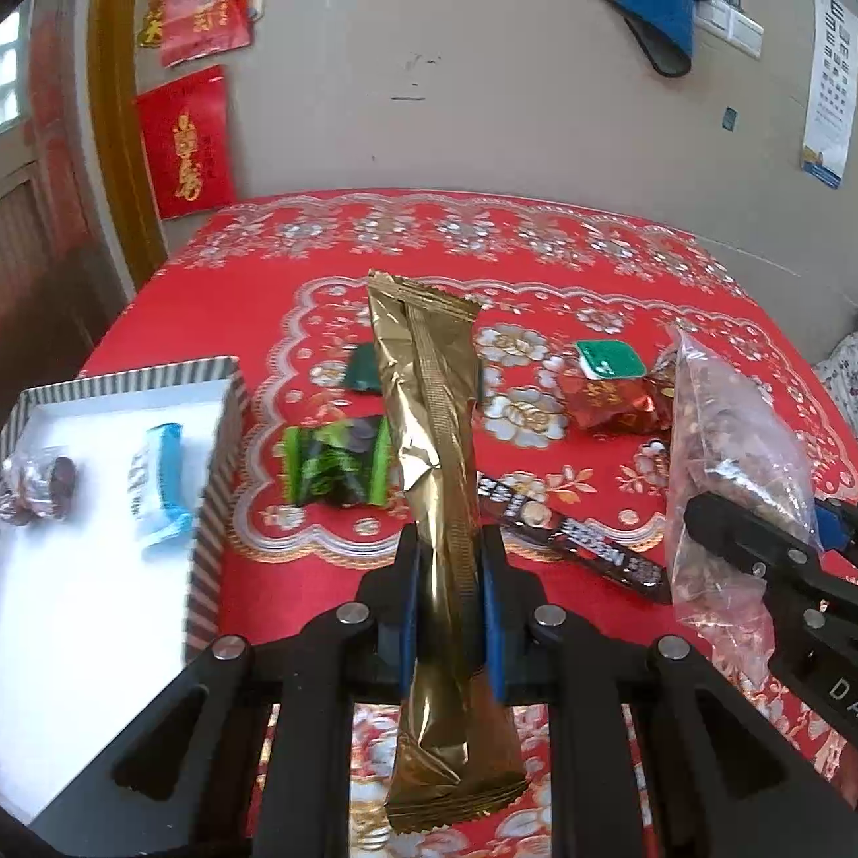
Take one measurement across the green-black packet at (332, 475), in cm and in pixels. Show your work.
True size: about 4.4 cm
Edge pixels: (332, 422), (333, 505)
Size in pixels = sqrt((333 - 332)^2 + (505 - 422)^2) = 83 px
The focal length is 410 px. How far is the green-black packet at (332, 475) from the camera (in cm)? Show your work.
Distance from the camera = focal length * true size / size in pixels = 410 * 4.4 / 83 = 21.7 cm
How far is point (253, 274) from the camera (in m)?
0.366
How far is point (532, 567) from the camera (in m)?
0.204
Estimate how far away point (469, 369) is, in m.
0.132
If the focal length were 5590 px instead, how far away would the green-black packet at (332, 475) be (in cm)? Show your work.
Distance from the camera = focal length * true size / size in pixels = 5590 * 4.4 / 83 = 296.3 cm
